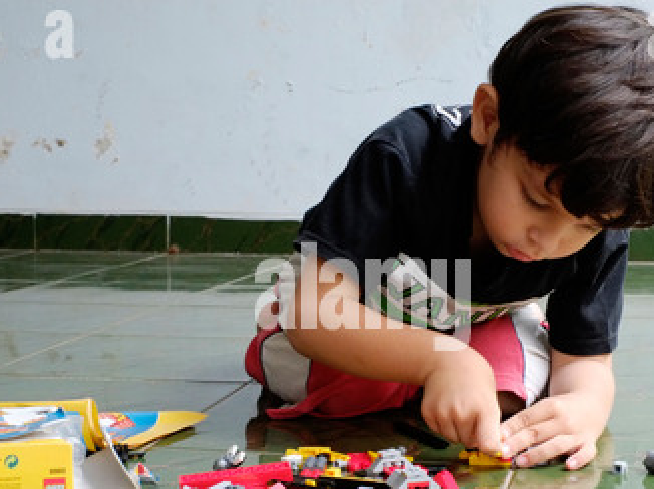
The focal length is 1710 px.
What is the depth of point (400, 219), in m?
1.589
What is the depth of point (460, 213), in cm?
157.2
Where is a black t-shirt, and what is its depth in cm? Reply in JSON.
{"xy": [436, 231], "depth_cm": 158.3}
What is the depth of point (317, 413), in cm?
169.1
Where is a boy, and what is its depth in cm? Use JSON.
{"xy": [490, 243], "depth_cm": 161.4}
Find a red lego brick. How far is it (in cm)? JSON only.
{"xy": [241, 475], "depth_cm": 142.2}
